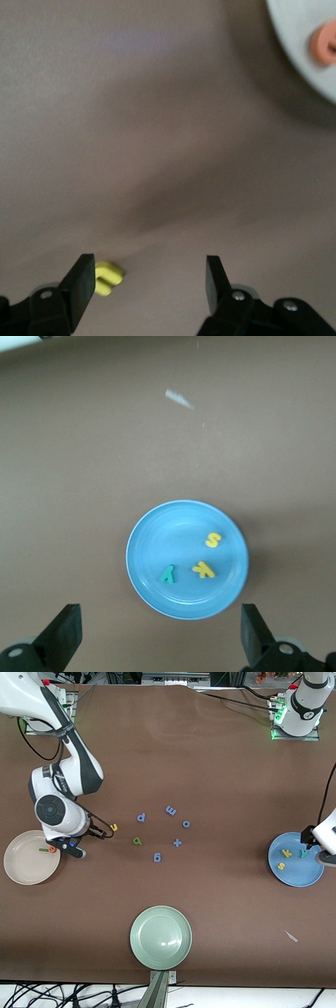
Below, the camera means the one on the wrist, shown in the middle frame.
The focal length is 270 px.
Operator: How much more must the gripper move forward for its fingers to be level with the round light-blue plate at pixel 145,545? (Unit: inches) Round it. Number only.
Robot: 11
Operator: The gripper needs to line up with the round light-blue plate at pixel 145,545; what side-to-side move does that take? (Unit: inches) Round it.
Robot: 2 left
